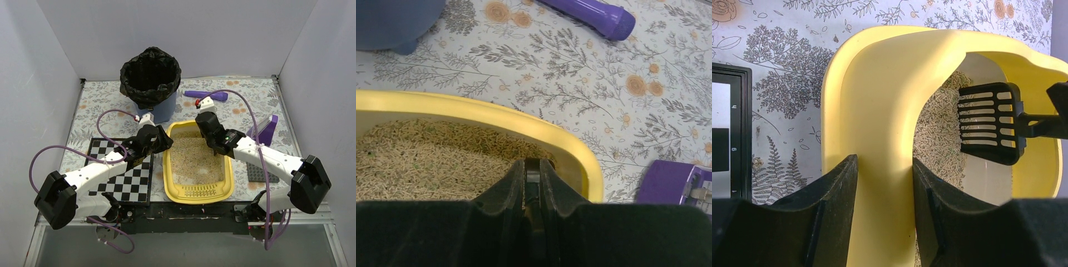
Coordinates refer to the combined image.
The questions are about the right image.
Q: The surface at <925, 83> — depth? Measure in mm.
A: The camera is 116 millimetres from the surface at <925, 83>.
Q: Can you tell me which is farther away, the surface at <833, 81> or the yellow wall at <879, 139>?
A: I'd go with the surface at <833, 81>.
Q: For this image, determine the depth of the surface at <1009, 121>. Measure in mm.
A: Its depth is about 263 millimetres.
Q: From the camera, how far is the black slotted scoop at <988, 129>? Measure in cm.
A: Depth: 29.3 centimetres.
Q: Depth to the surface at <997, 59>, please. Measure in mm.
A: The surface at <997, 59> sits about 249 millimetres away.
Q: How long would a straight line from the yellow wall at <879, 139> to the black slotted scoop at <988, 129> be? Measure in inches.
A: 8.6 inches or so.
